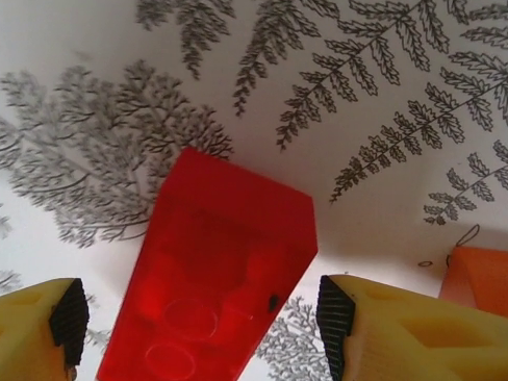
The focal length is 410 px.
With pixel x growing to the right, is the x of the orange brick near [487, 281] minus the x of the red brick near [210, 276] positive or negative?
positive

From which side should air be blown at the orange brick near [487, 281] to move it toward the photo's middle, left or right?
right

